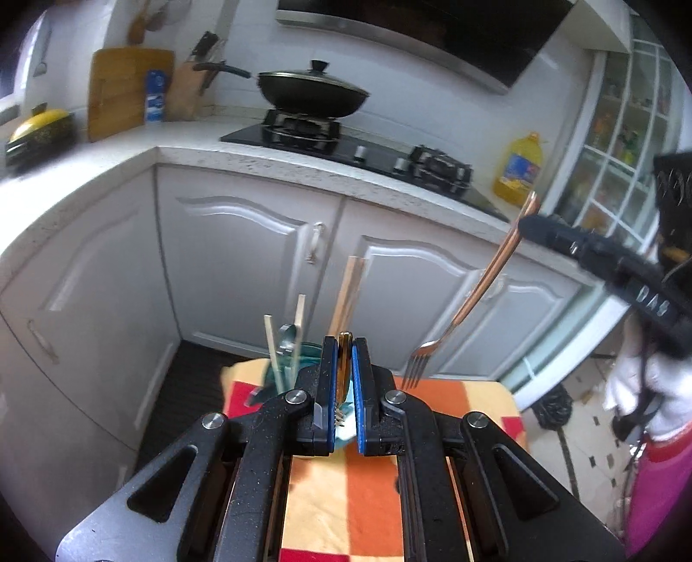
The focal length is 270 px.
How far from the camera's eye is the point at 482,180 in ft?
3.281

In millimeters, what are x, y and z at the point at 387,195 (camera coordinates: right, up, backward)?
(88, 172, -496)

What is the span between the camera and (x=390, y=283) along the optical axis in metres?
0.668

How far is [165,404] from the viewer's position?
26.34 inches

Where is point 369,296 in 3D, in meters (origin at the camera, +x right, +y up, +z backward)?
(0.070, -0.035, -0.695)

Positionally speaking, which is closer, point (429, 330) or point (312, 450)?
point (312, 450)

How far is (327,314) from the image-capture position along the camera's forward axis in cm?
74.4

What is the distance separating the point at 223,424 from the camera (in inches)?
2.47

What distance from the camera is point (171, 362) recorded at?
775 millimetres

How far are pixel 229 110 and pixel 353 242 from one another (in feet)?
2.616

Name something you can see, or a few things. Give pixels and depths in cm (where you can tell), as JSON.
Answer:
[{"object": "orange checkered cloth", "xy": [346, 496], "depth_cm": 28.1}, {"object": "small gold fork", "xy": [344, 368]}, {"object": "copper fork", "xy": [475, 294]}, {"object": "spoon", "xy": [287, 337], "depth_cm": 26.5}, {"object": "teal glass holder", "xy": [309, 352]}, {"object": "yellow oil bottle", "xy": [519, 169], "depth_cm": 82.8}]

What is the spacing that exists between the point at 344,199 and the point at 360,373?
0.483 meters

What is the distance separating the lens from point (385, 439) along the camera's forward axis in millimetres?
66

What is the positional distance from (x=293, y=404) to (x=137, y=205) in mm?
606

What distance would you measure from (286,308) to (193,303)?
0.306 m

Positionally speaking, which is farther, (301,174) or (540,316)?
(540,316)

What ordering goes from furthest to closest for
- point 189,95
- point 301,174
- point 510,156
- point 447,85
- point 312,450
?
point 510,156 > point 447,85 > point 189,95 > point 301,174 > point 312,450

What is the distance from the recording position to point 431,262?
62.5 cm
